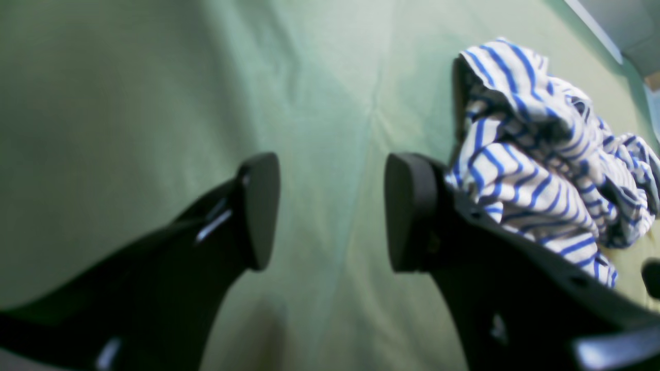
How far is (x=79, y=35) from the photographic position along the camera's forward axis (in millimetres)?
165

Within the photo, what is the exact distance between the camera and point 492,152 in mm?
242

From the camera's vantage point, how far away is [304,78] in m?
0.223

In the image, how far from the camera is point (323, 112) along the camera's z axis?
0.727 feet

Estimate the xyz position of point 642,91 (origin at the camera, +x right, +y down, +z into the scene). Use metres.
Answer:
(0.616, -0.194, 0.547)

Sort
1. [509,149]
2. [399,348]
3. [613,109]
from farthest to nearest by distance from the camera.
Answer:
[613,109] > [509,149] > [399,348]

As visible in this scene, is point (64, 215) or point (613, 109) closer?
point (64, 215)

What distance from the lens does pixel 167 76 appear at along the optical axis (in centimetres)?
18.0

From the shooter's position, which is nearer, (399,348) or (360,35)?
(399,348)

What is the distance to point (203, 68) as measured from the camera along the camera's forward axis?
191mm

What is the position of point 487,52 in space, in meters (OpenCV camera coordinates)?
(0.163, -0.146, 0.298)

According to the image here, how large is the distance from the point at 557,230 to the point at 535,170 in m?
0.075

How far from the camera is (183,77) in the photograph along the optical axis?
0.184m

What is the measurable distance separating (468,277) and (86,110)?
0.206m

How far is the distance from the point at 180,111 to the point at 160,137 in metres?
0.022

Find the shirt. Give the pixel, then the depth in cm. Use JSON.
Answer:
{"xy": [541, 155], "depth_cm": 25.8}

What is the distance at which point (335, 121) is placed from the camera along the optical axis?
224mm

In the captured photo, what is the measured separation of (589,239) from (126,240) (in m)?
0.402
